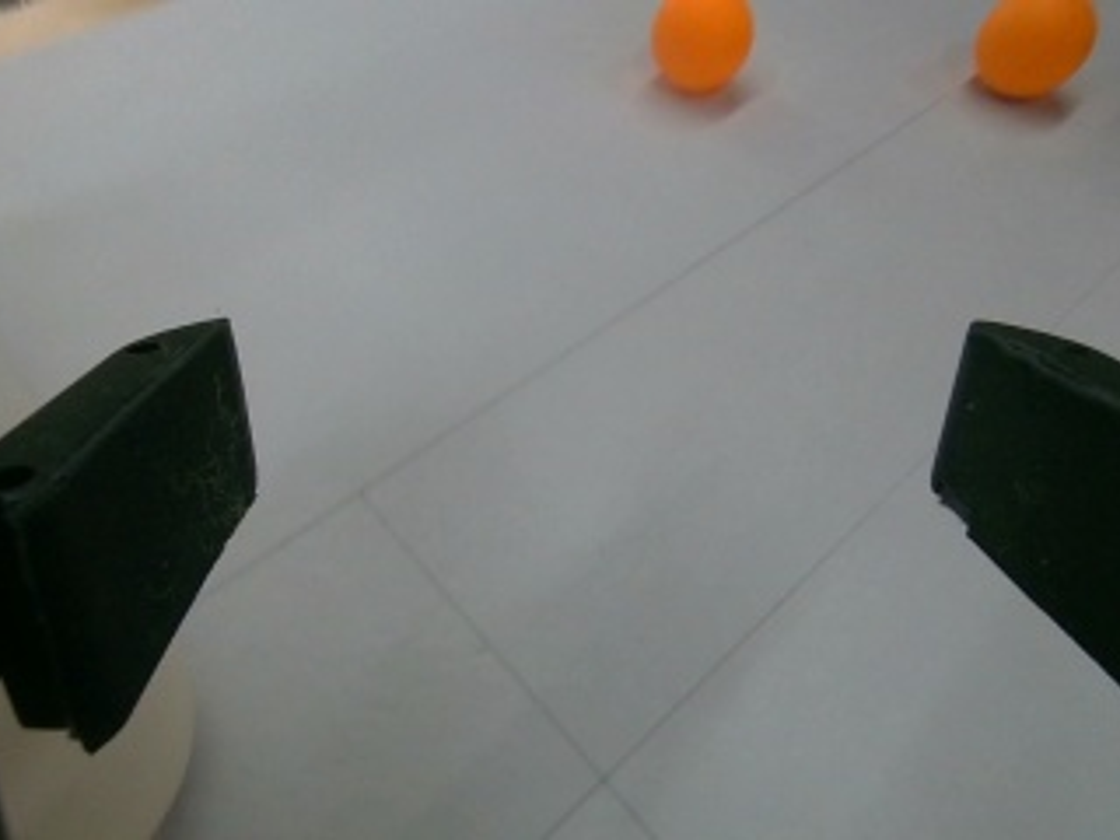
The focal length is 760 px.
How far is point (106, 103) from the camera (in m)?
0.31
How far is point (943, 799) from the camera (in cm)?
15.4
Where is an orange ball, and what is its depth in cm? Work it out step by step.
Position in the image: (687, 43)
Endpoints: (652, 47), (750, 47)
Size in pixels = 750 − 652 = 98 px
Actual size ≈ 3.7 cm
Depth = focal length × actual size / size in pixels = 760 × 3.7 / 98 = 28.7 cm
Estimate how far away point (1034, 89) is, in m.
0.29
